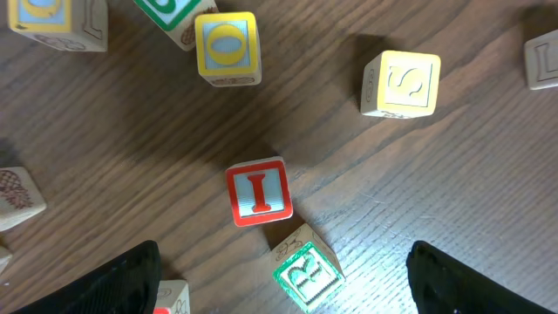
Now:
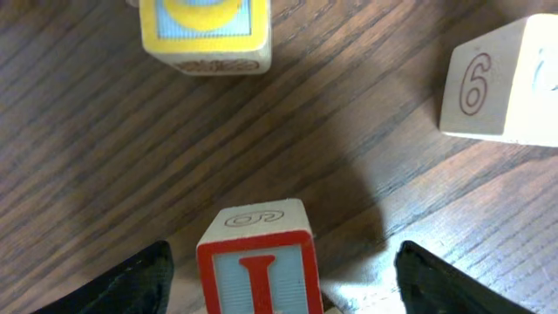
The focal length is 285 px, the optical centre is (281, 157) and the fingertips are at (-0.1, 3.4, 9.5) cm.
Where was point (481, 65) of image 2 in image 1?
[371, 75]
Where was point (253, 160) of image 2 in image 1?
[252, 135]
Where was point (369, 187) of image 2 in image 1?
[322, 148]
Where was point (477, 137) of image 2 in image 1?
[375, 114]
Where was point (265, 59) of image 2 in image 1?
[258, 77]
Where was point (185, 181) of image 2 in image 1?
[214, 148]
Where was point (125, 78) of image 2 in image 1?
[179, 91]
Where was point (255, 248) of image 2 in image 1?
[255, 170]
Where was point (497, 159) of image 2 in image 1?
[396, 129]
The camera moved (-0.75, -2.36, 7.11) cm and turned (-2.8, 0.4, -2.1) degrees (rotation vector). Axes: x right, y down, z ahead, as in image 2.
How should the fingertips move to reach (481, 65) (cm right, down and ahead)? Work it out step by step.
Match in image 1: (371, 75)
Lens distortion: small
With the camera's turn undone = (371, 75) rotated by (2.8, -0.4, 2.1) degrees = (373, 63)
Disparity in x = 373 - 481 = -108 px
Pixels from centre = 373 - 281 = 92 px
Depth = (focal length * move right - pixels from centre * move ahead) / disparity = (285 * (-0.75) - 92 * 7.11) / (-108) = (-213.75 - 654.12) / (-108) = -867.87 / (-108) = 8.0 cm
Right of the camera ~ 5.8 cm
Down from the camera ~ -2.6 cm
Offset = (right, down, depth) - fingertips = (5.8, -2.6, 8.0) - (-0.1, 3.4, 9.5) = (5.9, -6.0, -1.5) cm
Between the fingers? no
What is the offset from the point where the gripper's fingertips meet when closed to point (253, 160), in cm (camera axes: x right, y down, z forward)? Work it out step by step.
Match in image 1: (252, 135)
Lens distortion: small
With the camera's turn undone = (252, 135) rotated by (2.8, -0.4, 2.1) degrees = (251, 120)
Disparity in y = 120 - 160 = -40 px
Pixels from centre = 120 - 157 = -37 px
Depth = (focal length * move down - pixels from centre * move ahead) / disparity = (285 * (-2.36) - (-37) * 7.11) / (-40) = (-672.6 - (-263.07)) / (-40) = -409.53 / (-40) = 10.2 cm
Right of the camera = (x - centre x) * depth / focal length = (253 - 281) * 10.2 / 285 = -1.0 cm
Down from the camera = (y - centre y) * depth / focal length = (160 - 157) * 10.2 / 285 = 0.1 cm
Offset = (right, down, depth) - fingertips = (-1.0, 0.1, 10.2) - (-0.1, 3.4, 9.5) = (-0.9, -3.3, 0.7) cm
Between the fingers? no
